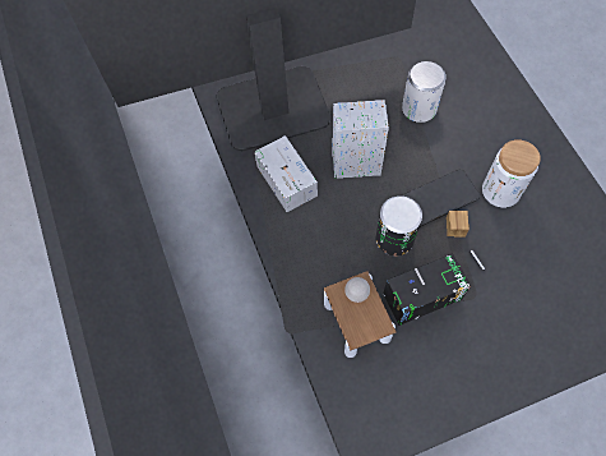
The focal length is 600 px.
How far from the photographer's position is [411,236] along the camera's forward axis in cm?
107.3

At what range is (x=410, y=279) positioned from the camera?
1.042 meters

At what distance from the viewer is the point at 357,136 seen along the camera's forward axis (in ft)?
3.573

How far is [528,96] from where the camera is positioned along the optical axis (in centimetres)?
129.3

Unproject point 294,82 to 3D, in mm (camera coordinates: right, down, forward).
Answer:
(-20, -317, 1318)

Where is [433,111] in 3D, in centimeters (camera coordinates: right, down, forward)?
(26.9, -24.0, 124.7)

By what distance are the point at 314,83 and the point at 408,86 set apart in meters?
0.220

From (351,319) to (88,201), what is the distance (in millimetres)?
542

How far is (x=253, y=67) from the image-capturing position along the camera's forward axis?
1.164 m

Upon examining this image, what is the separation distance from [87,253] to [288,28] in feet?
1.760

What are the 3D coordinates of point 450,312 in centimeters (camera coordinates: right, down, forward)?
(27.1, 15.4, 109.1)

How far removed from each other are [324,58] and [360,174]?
0.316 meters

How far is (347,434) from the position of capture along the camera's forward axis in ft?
3.293

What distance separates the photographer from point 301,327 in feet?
3.568

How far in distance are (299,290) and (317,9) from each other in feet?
1.674

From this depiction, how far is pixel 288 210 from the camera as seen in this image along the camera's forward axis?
1.186 metres

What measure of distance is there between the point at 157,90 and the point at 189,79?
0.207 ft

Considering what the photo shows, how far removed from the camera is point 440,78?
118.4 centimetres
